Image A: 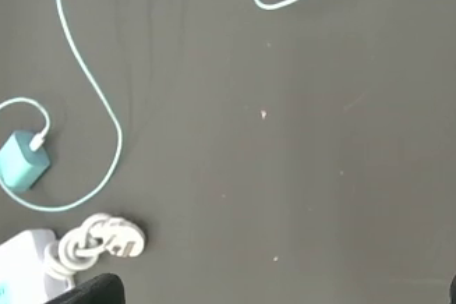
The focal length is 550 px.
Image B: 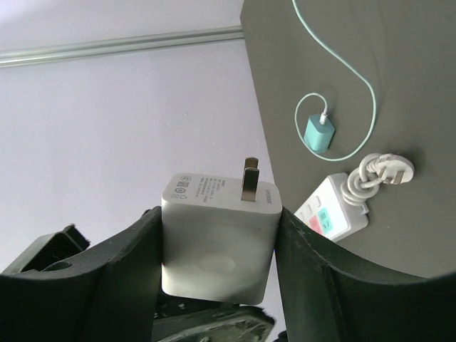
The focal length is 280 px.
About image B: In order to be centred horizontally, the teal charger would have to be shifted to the left.
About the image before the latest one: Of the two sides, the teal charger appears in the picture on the left.
